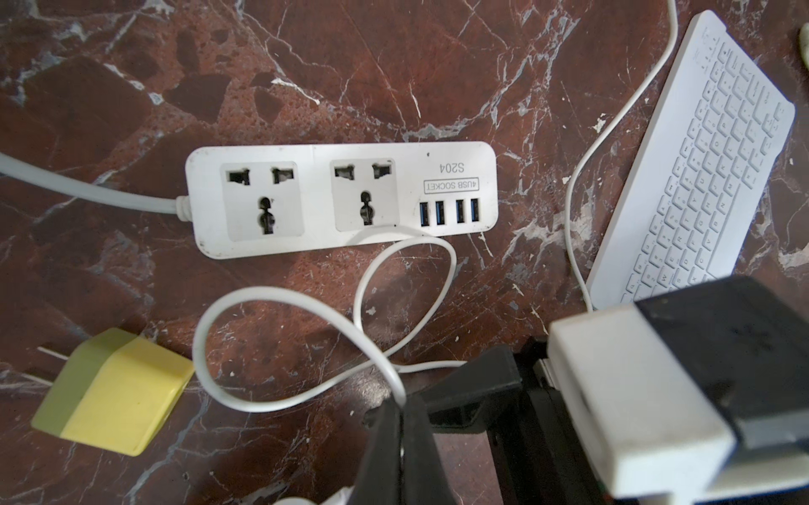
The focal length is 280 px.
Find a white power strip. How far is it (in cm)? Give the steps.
Pixel: (342, 196)
Edge pixels: (190, 204), (497, 191)
Span in the image = sqrt((497 - 190)^2 + (204 - 191)^2) = 307 px
Real span ≈ 15.7 cm
Distance = focal length * real span / span in the image = 280 * 15.7 / 307 = 14.3 cm
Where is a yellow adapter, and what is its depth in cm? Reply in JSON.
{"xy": [113, 394], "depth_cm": 13.1}
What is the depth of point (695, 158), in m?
0.242
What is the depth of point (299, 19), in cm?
16.1
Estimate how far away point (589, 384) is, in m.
0.063
